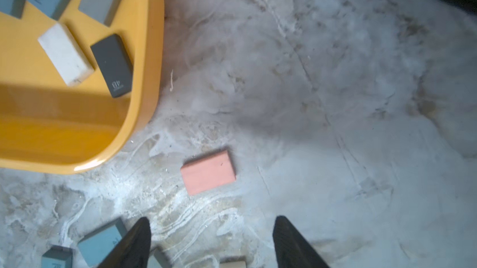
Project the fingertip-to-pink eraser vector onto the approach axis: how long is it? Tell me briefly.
6.8cm more.
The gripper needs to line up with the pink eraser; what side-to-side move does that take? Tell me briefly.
Approximately 0.6cm to the left.
